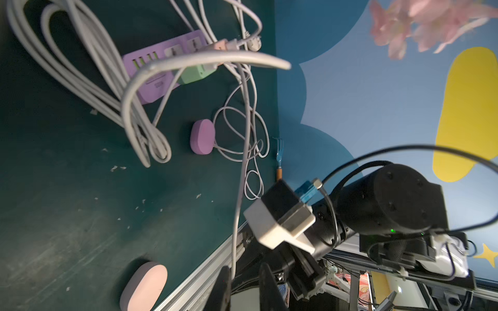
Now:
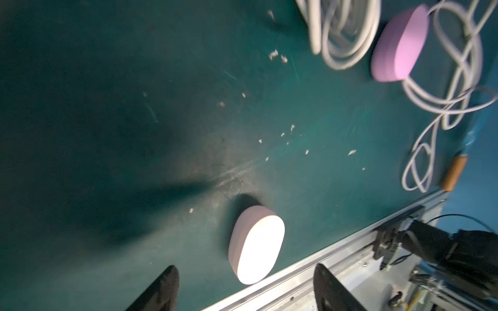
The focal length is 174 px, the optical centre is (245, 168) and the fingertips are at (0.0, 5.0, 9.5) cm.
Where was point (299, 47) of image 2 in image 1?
[133, 157]
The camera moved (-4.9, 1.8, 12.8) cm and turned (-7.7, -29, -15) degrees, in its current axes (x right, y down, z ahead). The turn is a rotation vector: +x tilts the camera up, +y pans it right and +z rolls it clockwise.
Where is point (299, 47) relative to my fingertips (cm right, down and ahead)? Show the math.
Match in image 1: (133, 157)
Lens distortion: small, but non-square pixels can throw off triangulation
Estimated depth ≈ 13.2 cm
Right of the camera ≈ 4.1 cm
Down from the camera ≈ -8.6 cm
Offset = (right, down, depth) - fingertips = (4.1, -8.6, 13.2) - (0.0, 5.0, 9.5) = (4.1, -13.6, 3.7) cm
Between the fingers? no
